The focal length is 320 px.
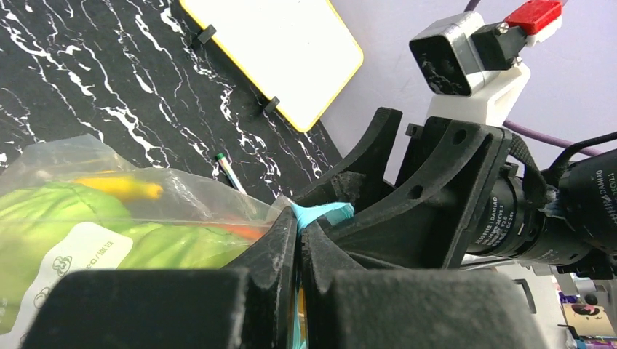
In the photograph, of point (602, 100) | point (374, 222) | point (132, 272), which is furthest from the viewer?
point (602, 100)

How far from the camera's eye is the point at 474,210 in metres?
0.15

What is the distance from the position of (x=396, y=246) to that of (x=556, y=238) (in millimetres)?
112

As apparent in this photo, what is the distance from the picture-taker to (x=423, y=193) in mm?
145

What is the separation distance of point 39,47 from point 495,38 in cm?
39.3

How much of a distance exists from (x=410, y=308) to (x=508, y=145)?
14.0 cm

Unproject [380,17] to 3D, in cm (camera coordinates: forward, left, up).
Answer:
(59.4, -14.7, 30.5)

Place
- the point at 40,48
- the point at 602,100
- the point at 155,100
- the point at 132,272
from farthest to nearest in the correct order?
1. the point at 602,100
2. the point at 155,100
3. the point at 40,48
4. the point at 132,272

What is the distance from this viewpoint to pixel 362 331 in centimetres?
3.0

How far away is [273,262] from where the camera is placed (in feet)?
0.28

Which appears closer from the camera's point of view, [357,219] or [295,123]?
[357,219]

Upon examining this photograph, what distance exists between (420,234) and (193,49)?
0.44m

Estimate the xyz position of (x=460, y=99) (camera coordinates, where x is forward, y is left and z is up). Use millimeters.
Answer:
(175, -88, 43)

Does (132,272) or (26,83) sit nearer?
(132,272)

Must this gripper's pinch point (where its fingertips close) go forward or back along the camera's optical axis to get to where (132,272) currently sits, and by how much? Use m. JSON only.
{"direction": "back", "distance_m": 0.116}

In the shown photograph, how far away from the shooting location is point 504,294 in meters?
0.03

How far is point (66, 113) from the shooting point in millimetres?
309

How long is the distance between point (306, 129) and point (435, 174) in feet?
1.49

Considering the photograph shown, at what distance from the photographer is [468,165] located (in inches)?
5.73

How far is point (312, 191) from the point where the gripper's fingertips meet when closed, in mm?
59

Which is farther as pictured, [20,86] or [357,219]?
[20,86]

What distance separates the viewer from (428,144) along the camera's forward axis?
0.597 ft

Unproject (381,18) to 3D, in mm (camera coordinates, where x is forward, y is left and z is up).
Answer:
(594, -150, 302)

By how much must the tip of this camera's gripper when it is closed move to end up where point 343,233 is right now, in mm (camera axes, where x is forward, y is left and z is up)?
(1, -21, -8)

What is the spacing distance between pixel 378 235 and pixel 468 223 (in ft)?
0.14

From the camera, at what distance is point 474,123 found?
14.2 cm

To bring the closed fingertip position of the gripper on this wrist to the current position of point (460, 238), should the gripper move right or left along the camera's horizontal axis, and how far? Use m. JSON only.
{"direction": "right", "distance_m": 0.077}
